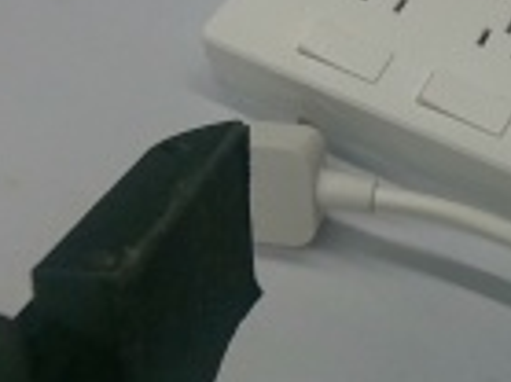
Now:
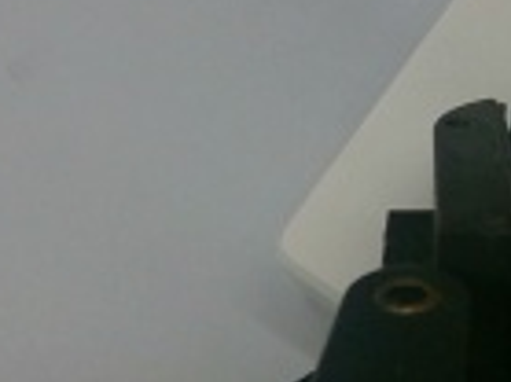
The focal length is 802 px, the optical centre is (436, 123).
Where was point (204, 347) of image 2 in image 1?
[165, 102]
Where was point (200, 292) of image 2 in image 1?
[162, 81]
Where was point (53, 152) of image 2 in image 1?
[82, 31]
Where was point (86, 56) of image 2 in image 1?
out of view
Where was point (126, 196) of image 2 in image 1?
[122, 46]
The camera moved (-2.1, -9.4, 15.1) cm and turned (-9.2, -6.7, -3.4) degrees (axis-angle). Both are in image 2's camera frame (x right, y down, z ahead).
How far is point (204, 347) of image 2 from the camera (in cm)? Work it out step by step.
Same point in image 1: (165, 102)
Lens distortion: small
With the camera's turn undone = (165, 102) rotated by (9.2, 6.7, 3.4) degrees = (268, -39)
Disparity in y = -39 - 347 = -386 px
Pixels from centre = -39 - 123 = -162 px
Depth = (focal length * move down - pixels from centre * move ahead) / disparity = (802 * (-9.4) - (-162) * 15.1) / (-386) = (-7538.8 - (-2446.2)) / (-386) = -5092.6 / (-386) = 13.2 cm
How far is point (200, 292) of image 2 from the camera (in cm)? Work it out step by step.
Same point in image 1: (162, 81)
Lens distortion: small
With the camera's turn undone = (162, 81) rotated by (9.2, 6.7, 3.4) degrees = (265, -60)
Disparity in y = -60 - 292 = -352 px
Pixels from centre = -60 - 123 = -183 px
Depth = (focal length * move down - pixels from centre * move ahead) / disparity = (802 * (-9.4) - (-183) * 15.1) / (-352) = (-7538.8 - (-2763.3)) / (-352) = -4775.5 / (-352) = 13.6 cm
